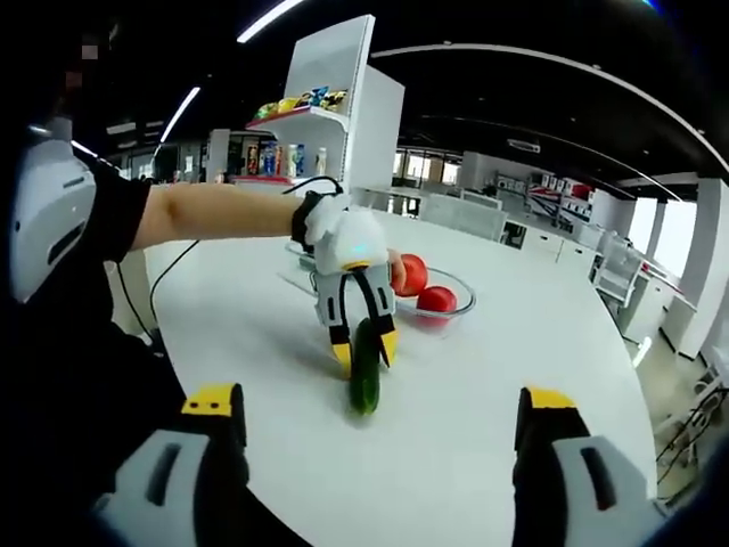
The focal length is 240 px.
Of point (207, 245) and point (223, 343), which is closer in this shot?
point (223, 343)

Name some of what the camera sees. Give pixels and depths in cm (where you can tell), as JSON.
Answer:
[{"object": "cucumber", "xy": [365, 375], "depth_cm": 25.4}, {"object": "white table", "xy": [478, 433], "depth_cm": 21.1}, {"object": "glass bowl", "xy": [461, 308]}]

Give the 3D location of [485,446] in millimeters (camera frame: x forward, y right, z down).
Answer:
(194, 119, 188)

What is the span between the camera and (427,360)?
32.2cm

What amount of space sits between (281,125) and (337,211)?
140.9 centimetres

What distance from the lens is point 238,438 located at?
0.203 ft

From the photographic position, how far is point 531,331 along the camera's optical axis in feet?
1.336

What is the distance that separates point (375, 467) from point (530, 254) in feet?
3.622

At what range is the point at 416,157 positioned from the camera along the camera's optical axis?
5.445 meters

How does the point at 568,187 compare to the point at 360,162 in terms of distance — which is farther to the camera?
the point at 568,187

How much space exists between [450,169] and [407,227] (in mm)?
5250

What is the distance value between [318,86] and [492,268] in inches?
59.57

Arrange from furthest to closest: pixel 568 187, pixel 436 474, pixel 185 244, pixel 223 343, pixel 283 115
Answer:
pixel 568 187
pixel 283 115
pixel 185 244
pixel 223 343
pixel 436 474

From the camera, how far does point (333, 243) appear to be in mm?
219

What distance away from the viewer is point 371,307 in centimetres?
29.1

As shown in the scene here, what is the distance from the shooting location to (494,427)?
0.216 metres

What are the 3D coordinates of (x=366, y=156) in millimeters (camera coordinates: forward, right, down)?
(2909, -146, -1571)

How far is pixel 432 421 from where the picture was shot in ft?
0.753
